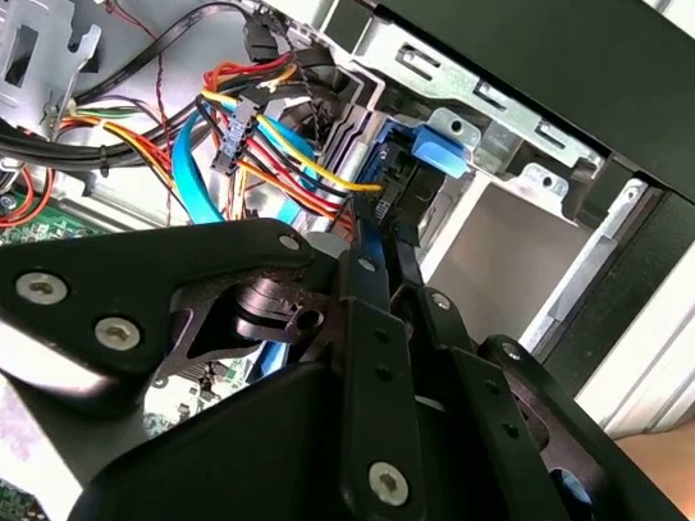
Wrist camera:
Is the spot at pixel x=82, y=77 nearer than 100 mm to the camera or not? no
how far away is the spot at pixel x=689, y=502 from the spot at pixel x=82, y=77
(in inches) They're about 20.4 in apart.
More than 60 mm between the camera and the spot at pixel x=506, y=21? yes
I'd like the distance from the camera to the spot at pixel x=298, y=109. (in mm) About 283 mm from the camera.
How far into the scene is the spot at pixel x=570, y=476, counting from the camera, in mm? It's about 102 mm away.
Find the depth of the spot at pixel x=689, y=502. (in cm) It's 38.9 cm away.
